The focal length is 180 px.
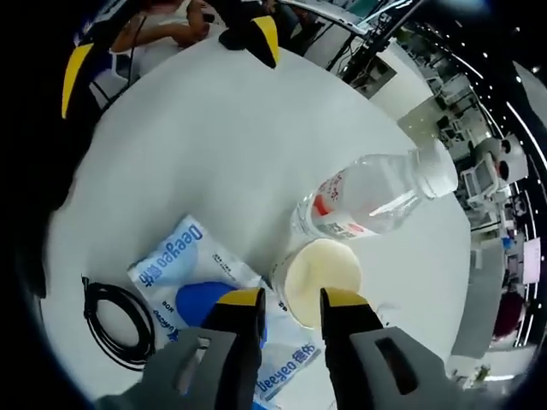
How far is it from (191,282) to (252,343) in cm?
12.8

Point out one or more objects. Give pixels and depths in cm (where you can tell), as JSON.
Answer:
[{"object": "coiled black cable", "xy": [115, 320]}, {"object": "clear water bottle", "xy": [369, 200]}, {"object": "white table", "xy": [222, 137], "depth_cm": 22.1}, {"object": "paper cup", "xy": [318, 280], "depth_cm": 13.9}]

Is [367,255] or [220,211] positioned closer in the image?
[220,211]

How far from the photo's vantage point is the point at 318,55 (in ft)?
4.24

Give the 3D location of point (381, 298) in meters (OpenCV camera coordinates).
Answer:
(0.155, 0.150, 0.247)

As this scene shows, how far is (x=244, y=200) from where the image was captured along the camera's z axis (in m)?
0.21

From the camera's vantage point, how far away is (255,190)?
219 mm

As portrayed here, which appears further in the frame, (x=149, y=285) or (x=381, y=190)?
(x=149, y=285)

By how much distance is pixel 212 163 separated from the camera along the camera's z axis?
208mm

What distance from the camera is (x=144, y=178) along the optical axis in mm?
171

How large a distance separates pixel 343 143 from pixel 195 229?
26.8cm

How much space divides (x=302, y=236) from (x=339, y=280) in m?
0.09

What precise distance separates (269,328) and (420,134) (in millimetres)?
3348

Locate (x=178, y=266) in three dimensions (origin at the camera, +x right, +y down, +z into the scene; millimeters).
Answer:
(-111, 59, 152)

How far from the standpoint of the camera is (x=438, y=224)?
37.6cm

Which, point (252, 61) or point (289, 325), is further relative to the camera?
point (252, 61)

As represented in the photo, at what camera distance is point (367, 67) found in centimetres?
130.9

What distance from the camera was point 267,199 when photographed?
22.2 centimetres
